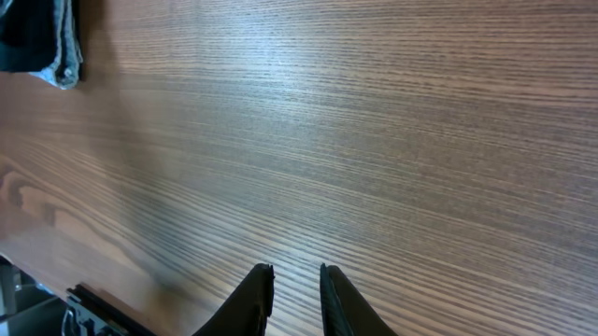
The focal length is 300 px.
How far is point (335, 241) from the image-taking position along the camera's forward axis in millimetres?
264

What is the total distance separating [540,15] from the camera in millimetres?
178

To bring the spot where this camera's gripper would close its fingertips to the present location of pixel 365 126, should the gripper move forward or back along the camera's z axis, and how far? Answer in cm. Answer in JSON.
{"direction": "forward", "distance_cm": 14.2}

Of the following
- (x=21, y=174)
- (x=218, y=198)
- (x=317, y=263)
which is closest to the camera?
(x=317, y=263)

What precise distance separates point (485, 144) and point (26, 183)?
70.3 cm

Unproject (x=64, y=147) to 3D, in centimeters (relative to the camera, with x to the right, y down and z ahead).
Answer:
(-35.4, -2.9, 46.0)

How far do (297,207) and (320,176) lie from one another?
0.125 ft

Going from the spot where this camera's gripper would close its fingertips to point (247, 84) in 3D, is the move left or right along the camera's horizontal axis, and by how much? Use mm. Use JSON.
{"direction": "left", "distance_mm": 46}

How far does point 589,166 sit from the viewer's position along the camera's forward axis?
178 millimetres

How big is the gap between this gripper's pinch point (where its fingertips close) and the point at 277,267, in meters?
0.21

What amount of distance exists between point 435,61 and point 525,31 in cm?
5.1

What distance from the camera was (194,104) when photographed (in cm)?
31.9

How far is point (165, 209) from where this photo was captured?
1.201ft

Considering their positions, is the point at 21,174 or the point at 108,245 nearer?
the point at 108,245

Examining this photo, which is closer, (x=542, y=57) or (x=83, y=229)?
(x=542, y=57)

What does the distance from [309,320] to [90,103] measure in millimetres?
396

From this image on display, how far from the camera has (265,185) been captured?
0.29m

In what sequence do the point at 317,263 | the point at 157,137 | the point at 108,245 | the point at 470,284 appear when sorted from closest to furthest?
1. the point at 470,284
2. the point at 317,263
3. the point at 157,137
4. the point at 108,245

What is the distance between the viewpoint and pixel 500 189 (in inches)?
7.89

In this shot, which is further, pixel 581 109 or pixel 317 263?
pixel 317 263

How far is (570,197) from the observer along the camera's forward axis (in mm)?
184

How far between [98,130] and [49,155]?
0.16 metres

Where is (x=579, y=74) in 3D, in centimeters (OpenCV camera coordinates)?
(16.4, -5.4, 17.4)

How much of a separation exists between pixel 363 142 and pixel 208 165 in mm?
169

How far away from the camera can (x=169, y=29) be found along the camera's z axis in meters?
0.32

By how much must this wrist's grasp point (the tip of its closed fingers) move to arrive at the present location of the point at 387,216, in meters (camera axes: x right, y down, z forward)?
(0.072, 0.004, 0.144)

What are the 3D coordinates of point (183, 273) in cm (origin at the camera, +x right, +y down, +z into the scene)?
(-13.7, 13.1, 36.8)
